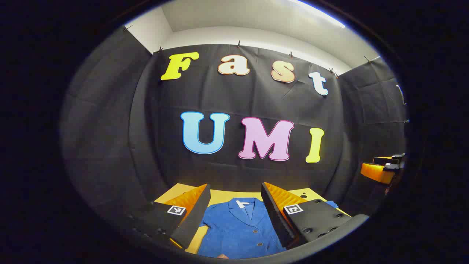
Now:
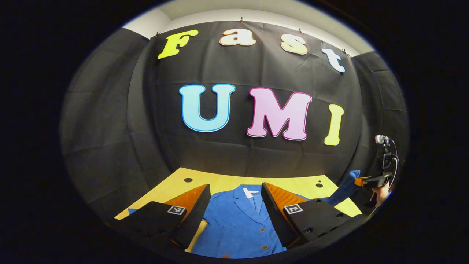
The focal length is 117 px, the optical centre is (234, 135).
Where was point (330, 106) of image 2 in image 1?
[311, 129]
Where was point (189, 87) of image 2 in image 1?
[190, 113]
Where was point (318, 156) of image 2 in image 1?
[301, 172]
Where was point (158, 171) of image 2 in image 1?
[155, 186]
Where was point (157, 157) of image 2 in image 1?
[156, 173]
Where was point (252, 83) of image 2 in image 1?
[244, 112]
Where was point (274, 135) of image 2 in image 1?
[262, 157]
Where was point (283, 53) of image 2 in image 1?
[272, 83]
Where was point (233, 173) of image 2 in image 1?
[226, 188]
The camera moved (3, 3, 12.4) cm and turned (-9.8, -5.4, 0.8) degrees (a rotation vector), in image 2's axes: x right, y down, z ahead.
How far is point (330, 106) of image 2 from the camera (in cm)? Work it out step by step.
In image 1: (311, 129)
Lens distortion: too large to triangulate
Depth by eye ≈ 52.6 cm
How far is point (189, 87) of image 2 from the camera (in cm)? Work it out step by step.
In image 1: (190, 113)
Lens distortion: too large to triangulate
Depth by eye ≈ 60.0 cm
